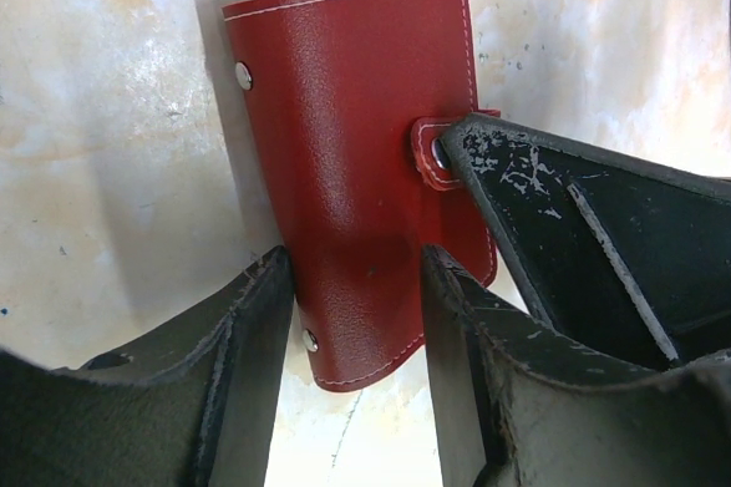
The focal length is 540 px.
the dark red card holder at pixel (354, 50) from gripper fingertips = 56 millimetres.
